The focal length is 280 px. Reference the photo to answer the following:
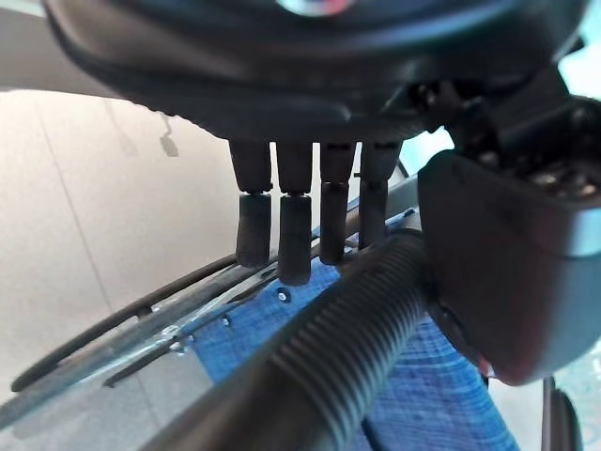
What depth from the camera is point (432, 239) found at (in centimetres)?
7.0

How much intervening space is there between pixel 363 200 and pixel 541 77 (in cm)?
8.9

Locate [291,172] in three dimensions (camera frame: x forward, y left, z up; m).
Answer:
(0.122, 0.010, 0.027)

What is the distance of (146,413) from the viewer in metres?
0.61

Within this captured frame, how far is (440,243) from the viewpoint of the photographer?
6.7 cm

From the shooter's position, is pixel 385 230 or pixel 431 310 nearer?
pixel 431 310

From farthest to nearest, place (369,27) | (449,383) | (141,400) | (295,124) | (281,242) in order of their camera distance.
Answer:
(141,400) → (449,383) → (281,242) → (295,124) → (369,27)

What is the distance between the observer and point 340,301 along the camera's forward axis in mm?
67

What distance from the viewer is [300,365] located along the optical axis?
0.174ft

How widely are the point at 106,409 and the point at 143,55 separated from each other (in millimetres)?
751

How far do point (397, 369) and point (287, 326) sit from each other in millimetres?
177

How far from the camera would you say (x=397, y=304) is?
0.234 feet

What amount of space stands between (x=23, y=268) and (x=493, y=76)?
801 mm

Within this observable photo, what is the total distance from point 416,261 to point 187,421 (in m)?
0.07

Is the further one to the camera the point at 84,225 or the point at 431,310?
the point at 84,225

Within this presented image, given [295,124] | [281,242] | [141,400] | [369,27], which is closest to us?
[369,27]

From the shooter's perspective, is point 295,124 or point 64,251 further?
point 64,251

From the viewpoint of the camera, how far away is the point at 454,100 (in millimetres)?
56

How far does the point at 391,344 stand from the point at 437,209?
33 mm

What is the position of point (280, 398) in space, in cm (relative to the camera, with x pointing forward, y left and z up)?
(4.9, 0.6, -2.8)

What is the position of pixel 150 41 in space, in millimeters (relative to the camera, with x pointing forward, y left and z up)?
(45, 26, 31)

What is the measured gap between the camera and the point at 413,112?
61 mm

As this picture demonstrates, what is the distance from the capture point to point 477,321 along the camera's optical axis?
0.212ft
